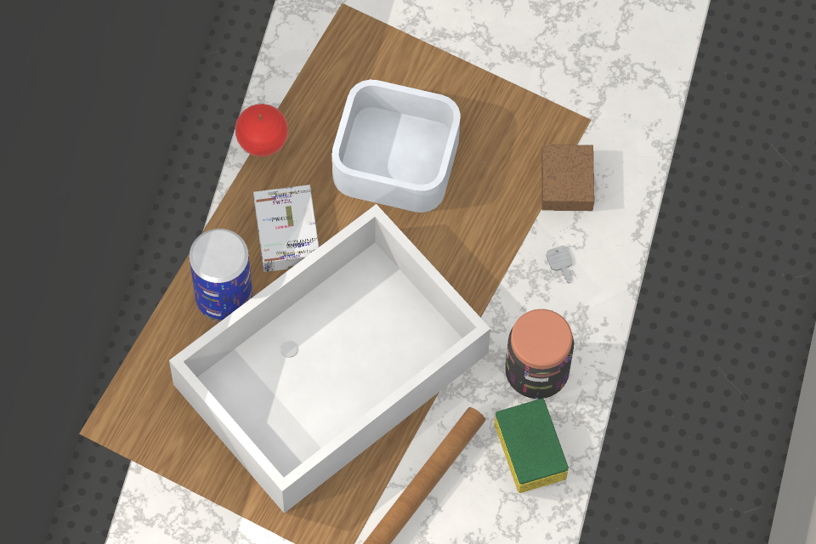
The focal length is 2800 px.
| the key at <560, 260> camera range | 325 cm. |
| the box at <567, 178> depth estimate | 326 cm. |
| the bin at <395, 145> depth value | 330 cm. |
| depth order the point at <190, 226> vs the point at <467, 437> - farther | The point at <190, 226>. |
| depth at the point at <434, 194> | 324 cm. |
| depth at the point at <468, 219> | 327 cm. |
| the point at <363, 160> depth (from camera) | 330 cm. |
